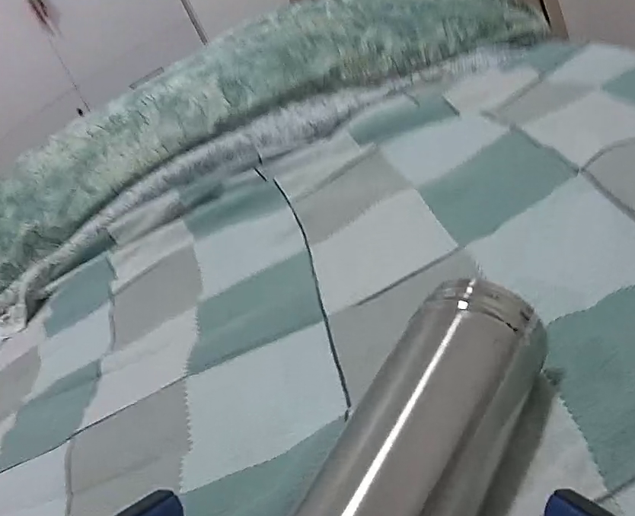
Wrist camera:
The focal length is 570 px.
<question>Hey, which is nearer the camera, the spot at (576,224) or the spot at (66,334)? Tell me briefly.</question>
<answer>The spot at (576,224) is closer.</answer>
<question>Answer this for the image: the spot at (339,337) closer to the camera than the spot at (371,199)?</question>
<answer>yep</answer>
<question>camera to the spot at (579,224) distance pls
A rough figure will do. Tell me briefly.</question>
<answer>Looks like 32 cm.</answer>
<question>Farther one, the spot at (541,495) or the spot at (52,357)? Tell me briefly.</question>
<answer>The spot at (52,357), it's more distant.</answer>
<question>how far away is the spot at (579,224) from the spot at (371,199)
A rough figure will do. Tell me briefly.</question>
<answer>Close to 19 cm.</answer>
